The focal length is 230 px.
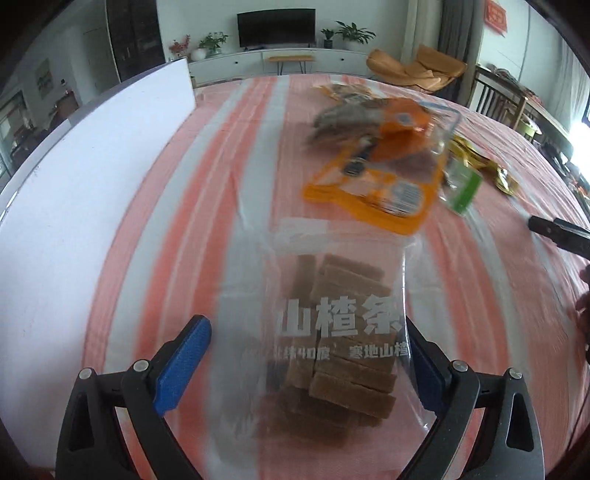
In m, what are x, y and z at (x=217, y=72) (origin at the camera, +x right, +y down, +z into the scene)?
(-0.934, -2.057, 1.855)

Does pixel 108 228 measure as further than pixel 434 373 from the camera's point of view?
Yes

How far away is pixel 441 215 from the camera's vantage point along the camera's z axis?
15.6 cm

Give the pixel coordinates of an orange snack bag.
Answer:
(380, 177)

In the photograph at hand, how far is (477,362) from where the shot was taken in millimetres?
93

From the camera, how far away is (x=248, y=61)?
69.58 inches

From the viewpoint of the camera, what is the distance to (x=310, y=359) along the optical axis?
8.5cm

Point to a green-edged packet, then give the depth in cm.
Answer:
(465,188), 15.3 cm

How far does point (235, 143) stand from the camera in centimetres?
21.3

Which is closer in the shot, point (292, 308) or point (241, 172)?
point (292, 308)

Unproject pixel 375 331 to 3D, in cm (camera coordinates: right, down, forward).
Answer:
(3.2, 3.3, 8.7)

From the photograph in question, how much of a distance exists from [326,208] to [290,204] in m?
0.025

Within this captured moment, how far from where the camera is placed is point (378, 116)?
0.529 ft

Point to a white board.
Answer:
[85,184]

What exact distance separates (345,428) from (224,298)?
9.4 cm

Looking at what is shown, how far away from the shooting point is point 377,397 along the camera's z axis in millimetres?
75

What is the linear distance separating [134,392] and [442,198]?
23.5cm

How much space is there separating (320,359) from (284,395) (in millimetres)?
28

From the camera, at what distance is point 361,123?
0.553 feet

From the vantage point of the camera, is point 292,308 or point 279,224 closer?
point 292,308
